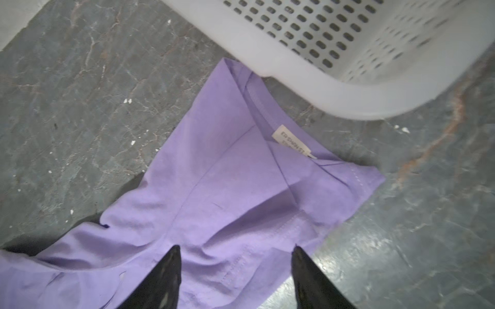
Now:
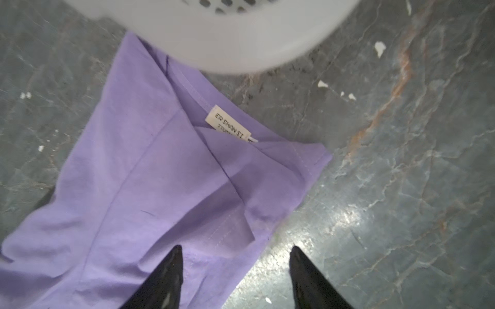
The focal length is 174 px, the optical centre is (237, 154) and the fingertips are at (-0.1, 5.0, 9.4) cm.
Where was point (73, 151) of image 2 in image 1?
[161, 148]
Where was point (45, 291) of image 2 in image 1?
[132, 255]
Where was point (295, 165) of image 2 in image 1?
[351, 183]
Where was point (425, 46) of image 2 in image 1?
[479, 94]
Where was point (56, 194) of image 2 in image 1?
[147, 180]
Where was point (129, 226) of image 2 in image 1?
[201, 214]
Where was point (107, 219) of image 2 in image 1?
[184, 205]
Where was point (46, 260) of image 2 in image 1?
[135, 231]
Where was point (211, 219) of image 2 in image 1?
[273, 218]
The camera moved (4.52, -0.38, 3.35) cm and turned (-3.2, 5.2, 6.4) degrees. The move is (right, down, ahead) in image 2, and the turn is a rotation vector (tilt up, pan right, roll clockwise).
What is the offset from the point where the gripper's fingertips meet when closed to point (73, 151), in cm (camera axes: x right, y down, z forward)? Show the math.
Match in image 1: (161, 148)
Lens distortion: small
Corrected for the turn = (161, 148) rotated by (3.2, -5.2, -6.4) degrees = (140, 148)
Disparity in x = 140 − 73 = 67 px
Pixels from centre = 140 − 237 = -97 px
Depth = (focal length × move right − pixels from centre × move ahead) / disparity = (174 × 4.52 − (-97) × 3.35) / 67 = (786.48 − (-324.95)) / 67 = 1111.43 / 67 = 16.6 cm
Right of the camera = (x − centre x) × depth / focal length = (73 − 237) × 16.6 / 174 = -15.6 cm
Down from the camera = (y − centre y) × depth / focal length = (151 − 154) × 16.6 / 174 = -0.3 cm
From the fingertips = (right, down, depth) − fingertips = (-15.6, -0.3, 16.6) − (-0.1, 5.0, 9.4) = (-15.5, -5.3, 7.2) cm
Between the fingers? no
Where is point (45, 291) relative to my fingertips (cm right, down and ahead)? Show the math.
Match in image 1: (132, 255)
Lens distortion: small
Corrected for the turn = (132, 255) rotated by (3.2, -5.2, -6.4) degrees = (125, 260)
Disparity in x = 125 − 45 = 80 px
Pixels from centre = 125 − 237 = -112 px
Depth = (focal length × move right − pixels from centre × move ahead) / disparity = (174 × 4.52 − (-112) × 3.35) / 80 = (786.48 − (-375.2)) / 80 = 1161.68 / 80 = 14.5 cm
Right of the camera ≈ -16.1 cm
Down from the camera ≈ 10.7 cm
From the fingertips = (right, down, depth) − fingertips = (-16.1, 10.7, 14.5) − (-0.1, 5.0, 9.4) = (-16.0, 5.7, 5.1) cm
Between the fingers? no
